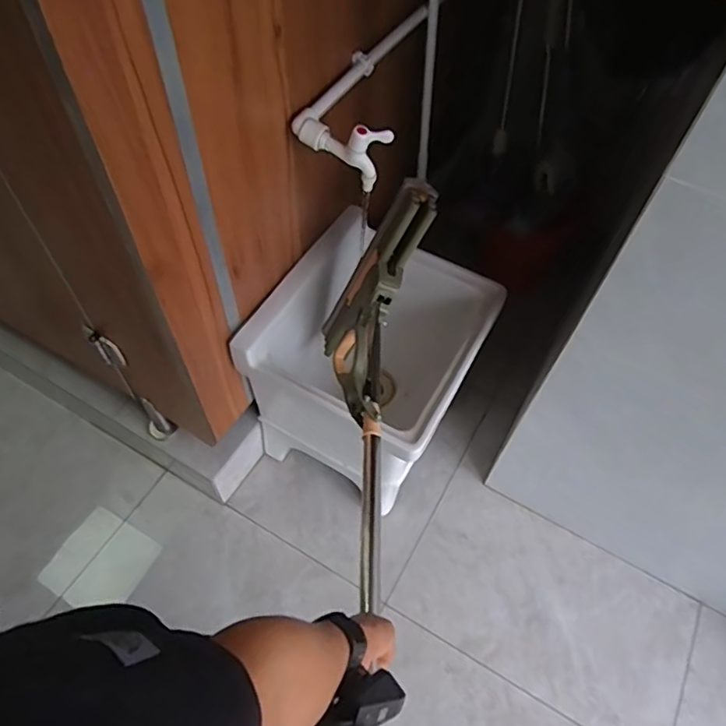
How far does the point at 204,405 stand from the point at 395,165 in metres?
0.644

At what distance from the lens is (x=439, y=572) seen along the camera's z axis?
121.9cm

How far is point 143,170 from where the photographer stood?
646 mm

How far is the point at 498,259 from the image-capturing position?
1.517 m

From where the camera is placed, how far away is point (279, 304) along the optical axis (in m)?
1.010

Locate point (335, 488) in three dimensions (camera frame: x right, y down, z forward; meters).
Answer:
(-0.066, 0.300, 1.339)

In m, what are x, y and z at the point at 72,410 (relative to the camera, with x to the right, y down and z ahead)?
(-0.717, 0.116, 1.384)

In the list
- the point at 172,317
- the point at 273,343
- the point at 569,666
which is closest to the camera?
the point at 172,317

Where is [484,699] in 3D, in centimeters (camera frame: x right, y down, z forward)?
(24.3, 67.7, 112.8)

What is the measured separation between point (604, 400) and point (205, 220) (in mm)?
731

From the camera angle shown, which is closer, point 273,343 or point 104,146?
point 104,146

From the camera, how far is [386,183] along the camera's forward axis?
3.984 ft

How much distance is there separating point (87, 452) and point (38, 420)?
153 millimetres

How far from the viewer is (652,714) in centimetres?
112.6

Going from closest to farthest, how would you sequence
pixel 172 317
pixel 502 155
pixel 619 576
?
pixel 172 317 < pixel 619 576 < pixel 502 155

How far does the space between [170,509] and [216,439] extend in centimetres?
32.4

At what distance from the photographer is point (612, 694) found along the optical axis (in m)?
1.142

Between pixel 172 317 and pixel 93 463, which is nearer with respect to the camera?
pixel 172 317

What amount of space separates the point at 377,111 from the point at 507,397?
2.492 ft

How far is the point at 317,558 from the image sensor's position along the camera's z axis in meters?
1.261

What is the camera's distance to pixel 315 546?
1275 mm

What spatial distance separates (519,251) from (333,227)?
1.973 ft

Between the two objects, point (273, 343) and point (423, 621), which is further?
point (423, 621)
